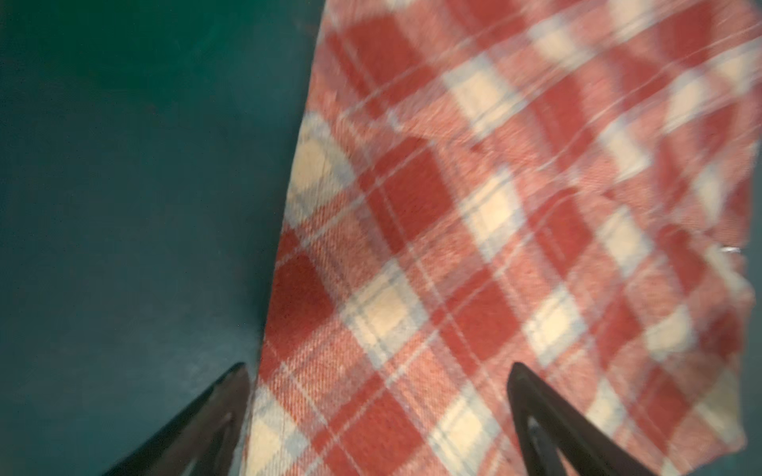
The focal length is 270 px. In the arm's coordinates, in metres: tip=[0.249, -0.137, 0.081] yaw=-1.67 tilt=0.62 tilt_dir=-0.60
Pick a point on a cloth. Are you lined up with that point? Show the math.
Cloth: at (412, 206)
Going straight down, the gripper lands at: (342, 329)
Gap right in the picture ≈ 0.044 m
Gap up in the picture ≈ 0.070 m
Picture right, in the arm's axes = (cos(yaw), sin(yaw)) = (cos(-1.67), sin(-1.67)) = (-0.099, -0.995)
Picture up, in the arm's axes = (-sin(yaw), cos(yaw)) = (0.995, -0.099)
Move = gap right * picture right + gap up * picture up = 0.044 * (-0.099, -0.995) + 0.070 * (0.995, -0.099) = (0.065, -0.051) m
Target = tip + move = (0.249, -0.137) + (0.065, -0.051) = (0.314, -0.188) m
Length of the move = sqrt(0.065^2 + (-0.051)^2) = 0.083 m
Lined up (within 0.02 m)? 0.083 >= 0.02, so no
